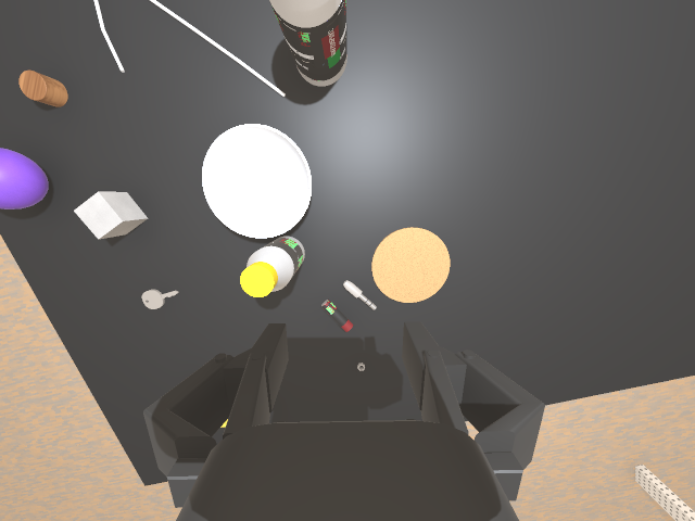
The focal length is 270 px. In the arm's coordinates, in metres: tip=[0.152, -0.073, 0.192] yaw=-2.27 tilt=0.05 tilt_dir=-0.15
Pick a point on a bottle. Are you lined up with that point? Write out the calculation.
Bottle: pixel (272, 266)
Spot straight below the gripper: (348, 256)
Offset right in the image ≈ -0.069 m
Offset up in the image ≈ 0.015 m (measured in the arm's xy plane; from this camera angle, the point appears below the landing spot)
Image right, in the arm's axes = (cos(yaw), sin(yaw)) = (cos(-2.27), sin(-2.27)) = (-0.644, -0.765)
Image up, in the arm's axes = (-sin(yaw), cos(yaw)) = (0.765, -0.644)
Move = offset right × image right + offset up × image up = -0.069 × (-0.644, -0.765) + 0.015 × (0.765, -0.644) = (0.056, 0.043) m
New position = tip + move = (0.152, -0.073) + (0.056, 0.043) = (0.208, -0.030) m
Length of the move = √(0.056² + 0.043²) = 0.071 m
Lined up (within 0.02 m)? 0.071 ≥ 0.02, so no
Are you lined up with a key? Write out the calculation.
Key: pixel (155, 299)
Spot straight below the gripper: (348, 256)
Offset right in the image ≈ -0.262 m
Offset up in the image ≈ -0.057 m
Image right, in the arm's axes = (cos(yaw), sin(yaw)) = (cos(-2.27), sin(-2.27)) = (-0.644, -0.765)
Image up, in the arm's axes = (-sin(yaw), cos(yaw)) = (0.765, -0.644)
Move = offset right × image right + offset up × image up = -0.262 × (-0.644, -0.765) + (-0.057) × (0.765, -0.644) = (0.125, 0.237) m
New position = tip + move = (0.152, -0.073) + (0.125, 0.237) = (0.277, 0.164) m
Length of the move = √(0.125² + 0.237²) = 0.268 m
Lined up (within 0.02 m)? 0.268 ≥ 0.02, so no
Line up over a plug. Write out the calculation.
Plug: pixel (357, 293)
Spot straight below the gripper: (348, 256)
Offset right in the image ≈ 0.013 m
Offset up in the image ≈ -0.047 m
Image right, in the arm's axes = (cos(yaw), sin(yaw)) = (cos(-2.27), sin(-2.27)) = (-0.644, -0.765)
Image up, in the arm's axes = (-sin(yaw), cos(yaw)) = (0.765, -0.644)
Move = offset right × image right + offset up × image up = 0.013 × (-0.644, -0.765) + (-0.047) × (0.765, -0.644) = (-0.044, 0.020) m
New position = tip + move = (0.152, -0.073) + (-0.044, 0.020) = (0.108, -0.053) m
Length of the move = √((-0.044)² + 0.020²) = 0.048 m
Lined up to begin with (within 0.02 m)? 0.048 ≥ 0.02, so no
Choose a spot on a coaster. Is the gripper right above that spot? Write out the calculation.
Coaster: pixel (411, 265)
Spot straight below the gripper: (348, 256)
Offset right in the image ≈ 0.082 m
Offset up in the image ≈ -0.011 m
Image right, in the arm's axes = (cos(yaw), sin(yaw)) = (cos(-2.27), sin(-2.27)) = (-0.644, -0.765)
Image up, in the arm's axes = (-sin(yaw), cos(yaw)) = (0.765, -0.644)
Move = offset right × image right + offset up × image up = 0.082 × (-0.644, -0.765) + (-0.011) × (0.765, -0.644) = (-0.061, -0.056) m
New position = tip + move = (0.152, -0.073) + (-0.061, -0.056) = (0.091, -0.129) m
Length of the move = √((-0.061)² + (-0.056)²) = 0.083 m
Lined up (within 0.02 m)? 0.083 ≥ 0.02, so no
